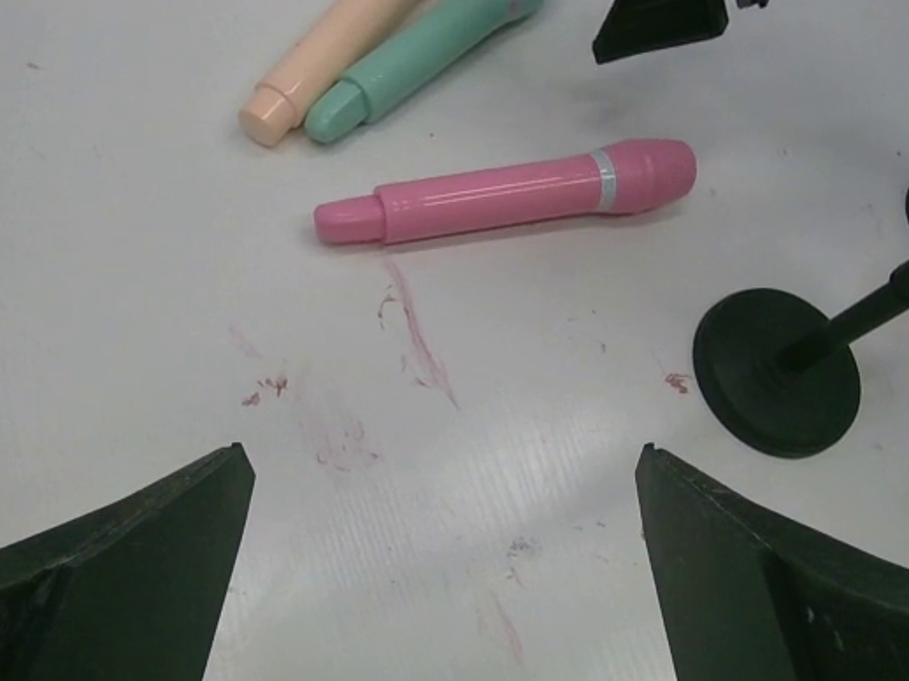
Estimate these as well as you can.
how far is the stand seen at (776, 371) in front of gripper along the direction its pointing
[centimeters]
18.7 cm.
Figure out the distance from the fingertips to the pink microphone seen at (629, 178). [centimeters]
31.5 cm.
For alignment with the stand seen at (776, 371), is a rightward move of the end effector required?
Yes.
